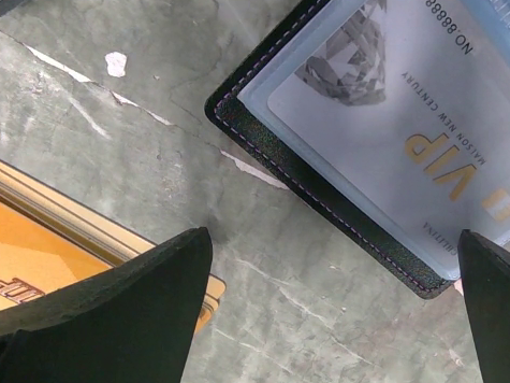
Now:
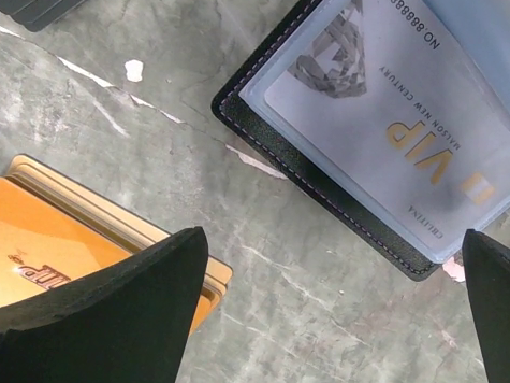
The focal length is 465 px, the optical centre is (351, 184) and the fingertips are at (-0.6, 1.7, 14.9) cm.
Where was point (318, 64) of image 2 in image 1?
[331, 67]
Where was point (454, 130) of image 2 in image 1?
[480, 144]
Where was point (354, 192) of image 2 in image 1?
[364, 206]
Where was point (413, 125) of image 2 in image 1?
[436, 137]
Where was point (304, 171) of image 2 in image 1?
[309, 183]
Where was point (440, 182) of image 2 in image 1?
[460, 198]
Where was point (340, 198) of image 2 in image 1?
[348, 212]
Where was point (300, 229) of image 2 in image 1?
[301, 243]
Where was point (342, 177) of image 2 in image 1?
[350, 190]
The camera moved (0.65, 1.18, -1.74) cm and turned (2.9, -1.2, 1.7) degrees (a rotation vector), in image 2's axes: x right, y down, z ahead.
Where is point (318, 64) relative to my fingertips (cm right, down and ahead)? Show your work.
Match in image 1: (331, 67)
Lens distortion: small
Corrected for the turn = (331, 67) rotated by (-2.9, 1.2, -1.7) degrees = (338, 92)
Parallax in y = 92 - 64 = 28 px
Pixels from centre = 92 - 184 = -92 px
Depth = (focal length * move down - pixels from centre * move ahead) / parallax = (465 * 1.18 - (-92) * (-1.74)) / 28 = (548.7 - 160.08) / 28 = 388.62 / 28 = 13.9 cm
Right of the camera = (x - centre x) * depth / focal length = (318 - 351) * 13.9 / 465 = -1.0 cm
Down from the camera = (y - centre y) * depth / focal length = (64 - 184) * 13.9 / 465 = -3.6 cm
From the fingertips = (right, down, depth) - fingertips = (-1.0, -3.6, 13.9) - (-0.6, 1.7, 14.9) = (-0.4, -5.3, -1.0) cm
If I closed now, would that point be between the fingertips? no
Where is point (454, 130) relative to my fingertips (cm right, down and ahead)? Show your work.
Match in image 1: (480, 144)
Lens distortion: small
Corrected for the turn = (480, 144) rotated by (-2.9, 1.2, -1.7) degrees = (489, 163)
Parallax in x = 489 - 454 = 35 px
Pixels from centre = 489 - 351 = 138 px
Depth = (focal length * move right - pixels from centre * move ahead) / parallax = (465 * 0.65 - 138 * (-1.74)) / 35 = (302.25 - (-240.12)) / 35 = 542.37 / 35 = 15.5 cm
Right of the camera = (x - centre x) * depth / focal length = (454 - 351) * 15.5 / 465 = 3.4 cm
Down from the camera = (y - centre y) * depth / focal length = (130 - 184) * 15.5 / 465 = -1.8 cm
From the fingertips = (right, down, depth) - fingertips = (3.4, -1.8, 15.5) - (-0.6, 1.7, 14.9) = (4.0, -3.5, 0.6) cm
If I closed now, would that point be between the fingertips? no
